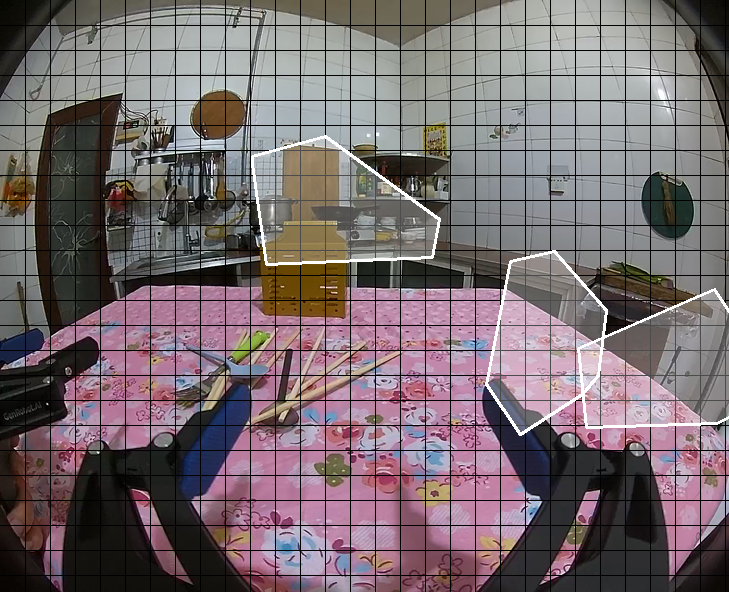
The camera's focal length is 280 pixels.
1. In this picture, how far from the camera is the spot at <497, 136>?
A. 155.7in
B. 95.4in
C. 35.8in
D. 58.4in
D.
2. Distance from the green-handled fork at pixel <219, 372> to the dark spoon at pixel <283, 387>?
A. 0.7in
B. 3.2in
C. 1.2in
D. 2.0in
B.
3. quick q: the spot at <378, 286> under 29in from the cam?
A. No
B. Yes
A.
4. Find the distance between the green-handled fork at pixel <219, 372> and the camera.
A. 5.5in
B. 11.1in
B.
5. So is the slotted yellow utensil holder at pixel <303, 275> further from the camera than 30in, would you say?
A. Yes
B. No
B.
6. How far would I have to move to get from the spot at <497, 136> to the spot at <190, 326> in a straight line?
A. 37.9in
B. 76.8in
B.
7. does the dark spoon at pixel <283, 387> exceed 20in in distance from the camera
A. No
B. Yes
A.
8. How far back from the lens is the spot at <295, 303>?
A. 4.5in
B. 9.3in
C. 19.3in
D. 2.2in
C.
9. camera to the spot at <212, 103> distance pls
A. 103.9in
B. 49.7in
B.
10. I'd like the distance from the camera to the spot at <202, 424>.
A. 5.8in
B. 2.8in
B.
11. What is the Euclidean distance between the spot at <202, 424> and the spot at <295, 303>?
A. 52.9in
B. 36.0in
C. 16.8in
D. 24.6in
C.
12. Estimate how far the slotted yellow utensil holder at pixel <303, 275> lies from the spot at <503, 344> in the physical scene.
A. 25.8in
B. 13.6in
B.
